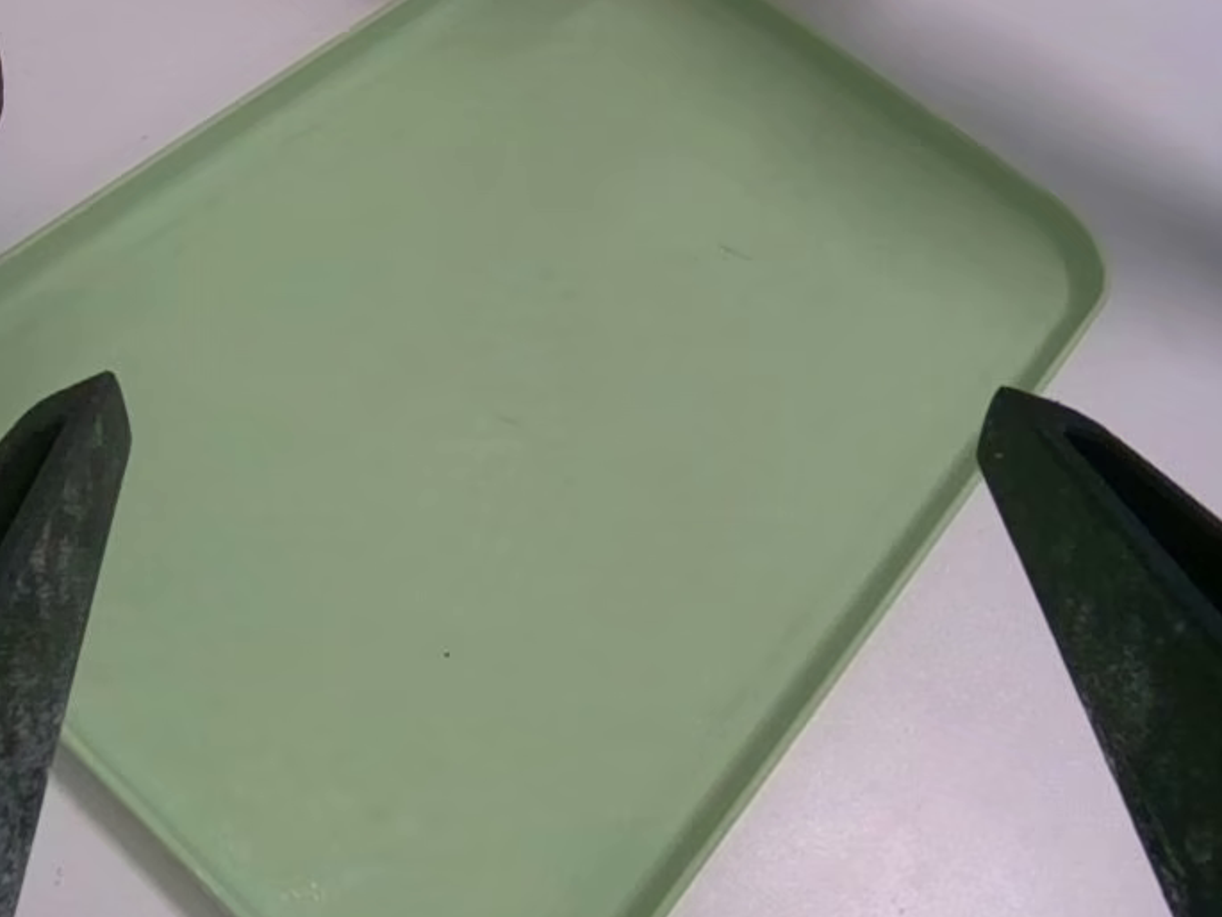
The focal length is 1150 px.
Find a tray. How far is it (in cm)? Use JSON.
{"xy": [562, 309], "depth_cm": 38.7}
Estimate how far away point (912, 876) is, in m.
0.315
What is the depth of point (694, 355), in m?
0.386
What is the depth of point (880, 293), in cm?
41.1
